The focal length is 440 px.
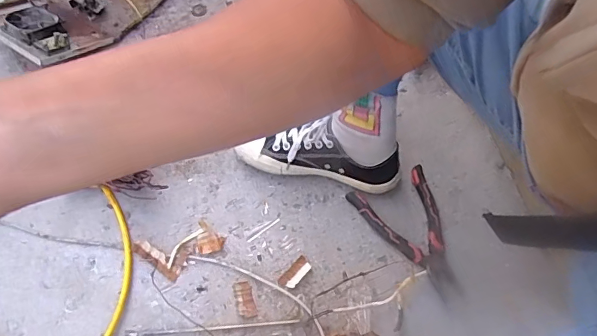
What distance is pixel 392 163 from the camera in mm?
626

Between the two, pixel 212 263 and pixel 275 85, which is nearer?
pixel 275 85

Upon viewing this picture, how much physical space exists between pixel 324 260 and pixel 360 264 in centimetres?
4.9

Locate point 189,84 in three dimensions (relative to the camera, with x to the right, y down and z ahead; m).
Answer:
(-0.055, -0.043, 0.216)

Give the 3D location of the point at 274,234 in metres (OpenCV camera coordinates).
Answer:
(-0.036, 0.096, 0.636)

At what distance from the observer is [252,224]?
0.642 m

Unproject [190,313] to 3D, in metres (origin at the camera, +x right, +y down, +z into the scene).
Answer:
(-0.144, 0.193, 0.580)

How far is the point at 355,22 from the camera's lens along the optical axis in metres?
0.255

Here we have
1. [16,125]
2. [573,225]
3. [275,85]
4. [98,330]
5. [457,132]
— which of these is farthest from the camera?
[457,132]

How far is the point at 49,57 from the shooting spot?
2.259 feet

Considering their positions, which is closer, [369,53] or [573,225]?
[369,53]

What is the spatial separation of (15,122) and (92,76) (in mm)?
39

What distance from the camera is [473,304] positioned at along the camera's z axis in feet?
1.923

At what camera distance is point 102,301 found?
57.9cm

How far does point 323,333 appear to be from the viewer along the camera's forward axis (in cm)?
57.8

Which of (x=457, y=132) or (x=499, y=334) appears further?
(x=457, y=132)

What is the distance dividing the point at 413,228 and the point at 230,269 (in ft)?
0.892

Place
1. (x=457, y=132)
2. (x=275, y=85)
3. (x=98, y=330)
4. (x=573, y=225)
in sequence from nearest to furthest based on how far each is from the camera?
(x=275, y=85), (x=573, y=225), (x=98, y=330), (x=457, y=132)

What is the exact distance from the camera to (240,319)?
1.893 feet

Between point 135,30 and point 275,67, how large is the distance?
26.75 inches

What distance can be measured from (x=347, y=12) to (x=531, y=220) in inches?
8.50

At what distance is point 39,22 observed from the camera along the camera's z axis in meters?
0.721

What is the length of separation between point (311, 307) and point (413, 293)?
13.5 cm
